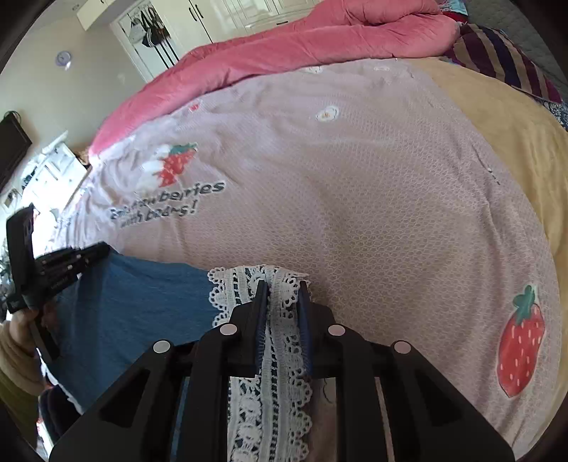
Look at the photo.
- Give a pixel on the blue cloth, and its distance along the optical axis in m.
- 135,309, 0.162 m
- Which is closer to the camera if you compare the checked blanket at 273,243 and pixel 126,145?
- I'd need a view that shows the checked blanket, and this one doesn't.
